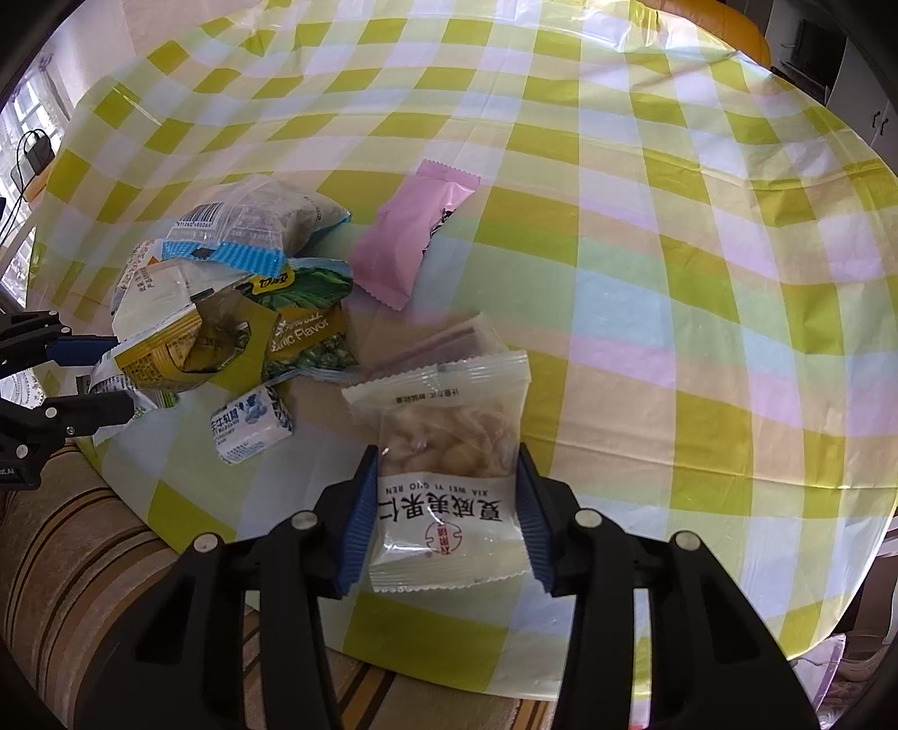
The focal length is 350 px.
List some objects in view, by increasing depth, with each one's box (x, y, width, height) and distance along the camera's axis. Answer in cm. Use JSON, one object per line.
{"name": "yellow snack wrapper", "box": [114, 306, 123, 87], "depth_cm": 10.6}
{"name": "clear blue plastic bag", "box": [162, 175, 188, 102], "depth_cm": 11.5}
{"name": "small white candy wrapper", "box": [210, 385, 83, 79], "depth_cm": 11.8}
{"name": "green snack bag", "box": [236, 258, 122, 124], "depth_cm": 12.9}
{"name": "pink snack packet", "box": [350, 160, 130, 151], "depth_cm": 14.8}

